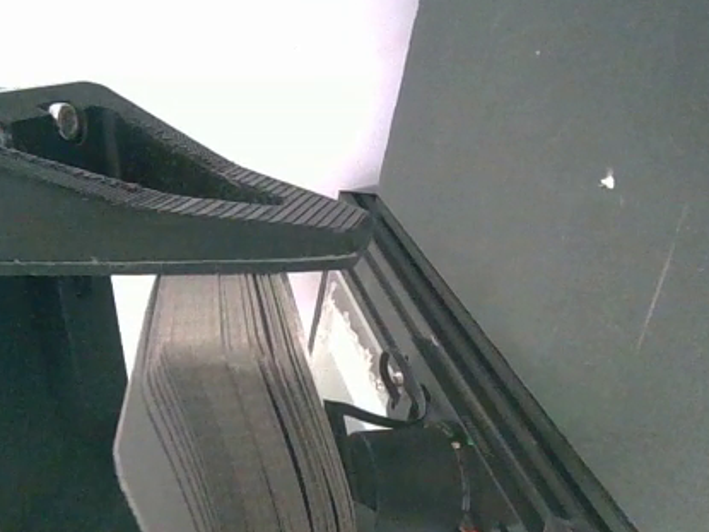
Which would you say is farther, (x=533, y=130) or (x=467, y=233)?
(x=467, y=233)

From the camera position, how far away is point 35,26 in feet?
1.60

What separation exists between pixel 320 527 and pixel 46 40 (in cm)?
50.3

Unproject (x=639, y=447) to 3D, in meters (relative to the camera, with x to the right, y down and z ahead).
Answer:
(0.113, 0.072, 0.258)

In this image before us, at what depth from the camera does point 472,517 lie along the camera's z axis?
34.7cm

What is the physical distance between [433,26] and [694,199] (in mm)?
263

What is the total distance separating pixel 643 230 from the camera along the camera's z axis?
0.26 metres

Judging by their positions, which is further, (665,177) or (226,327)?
(665,177)

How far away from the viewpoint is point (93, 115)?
13.5cm

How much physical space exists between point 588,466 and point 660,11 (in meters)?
0.19

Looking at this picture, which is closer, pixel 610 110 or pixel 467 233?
pixel 610 110

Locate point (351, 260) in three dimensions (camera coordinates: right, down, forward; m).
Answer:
(-0.001, -0.001, 0.106)

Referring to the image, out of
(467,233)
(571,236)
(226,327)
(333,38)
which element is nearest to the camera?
(226,327)

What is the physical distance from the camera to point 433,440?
1.178 ft

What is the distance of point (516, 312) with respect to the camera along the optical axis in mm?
345

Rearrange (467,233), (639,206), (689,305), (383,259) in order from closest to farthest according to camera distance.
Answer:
(689,305), (639,206), (467,233), (383,259)

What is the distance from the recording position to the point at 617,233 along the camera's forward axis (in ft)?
0.91

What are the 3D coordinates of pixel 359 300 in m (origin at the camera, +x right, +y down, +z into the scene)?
(0.004, 0.029, 0.554)

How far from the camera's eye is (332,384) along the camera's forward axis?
61.2 centimetres

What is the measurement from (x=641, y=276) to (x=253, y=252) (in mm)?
206

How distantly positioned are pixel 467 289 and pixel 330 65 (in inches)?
10.12

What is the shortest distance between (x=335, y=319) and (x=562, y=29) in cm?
35.1

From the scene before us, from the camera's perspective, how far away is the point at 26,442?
0.454ft
